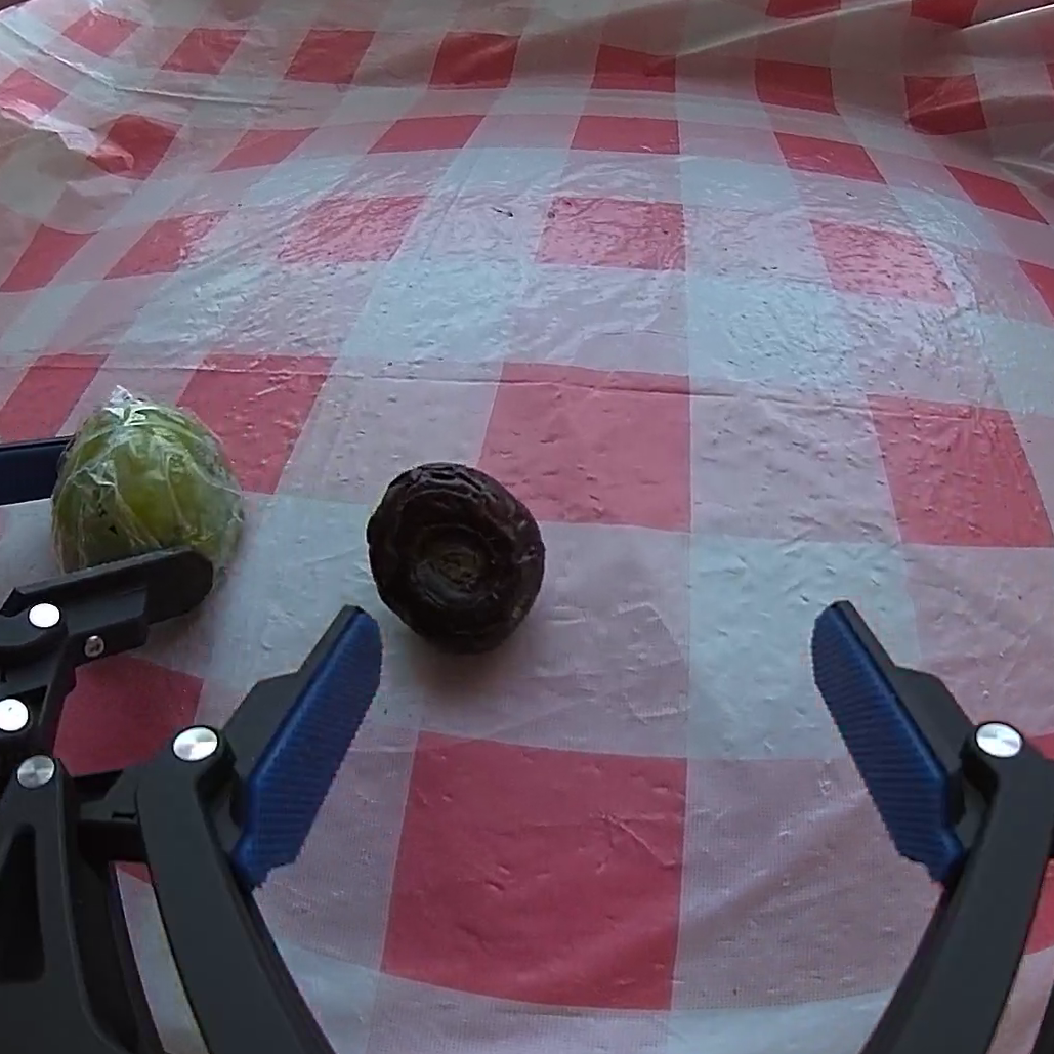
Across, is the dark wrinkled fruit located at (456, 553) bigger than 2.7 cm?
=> Yes.
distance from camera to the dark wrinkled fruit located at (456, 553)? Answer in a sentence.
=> In camera coordinates, the dark wrinkled fruit located at (456, 553) has a depth of 12.4 cm.
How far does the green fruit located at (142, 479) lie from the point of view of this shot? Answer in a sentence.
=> The depth of the green fruit located at (142, 479) is 12.3 cm.
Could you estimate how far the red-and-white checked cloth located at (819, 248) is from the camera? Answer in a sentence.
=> The distance from the camera to the red-and-white checked cloth located at (819, 248) comes out to 24.3 cm.
